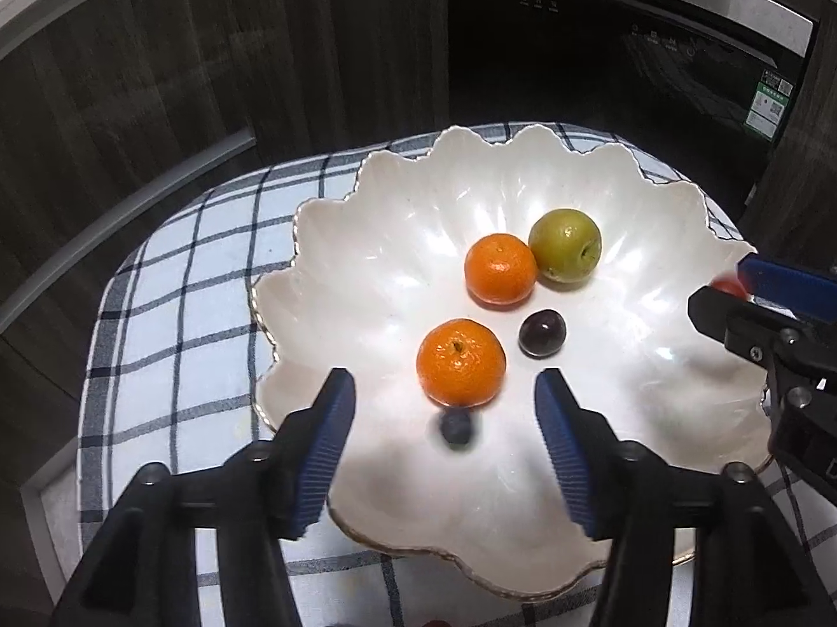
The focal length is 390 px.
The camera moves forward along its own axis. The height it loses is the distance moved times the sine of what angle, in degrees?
55 degrees.
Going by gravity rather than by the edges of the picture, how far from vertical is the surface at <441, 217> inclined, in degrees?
46 degrees.
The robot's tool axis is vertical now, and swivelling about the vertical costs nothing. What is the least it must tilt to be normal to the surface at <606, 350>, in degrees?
3 degrees.
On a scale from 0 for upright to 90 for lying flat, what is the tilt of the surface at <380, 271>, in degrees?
48 degrees.
